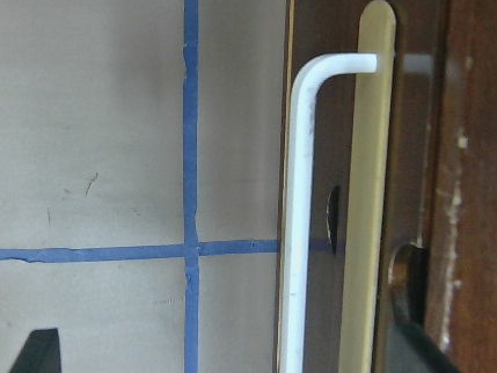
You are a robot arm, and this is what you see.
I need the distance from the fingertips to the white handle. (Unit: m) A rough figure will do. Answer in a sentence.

Distance is 0.09 m.

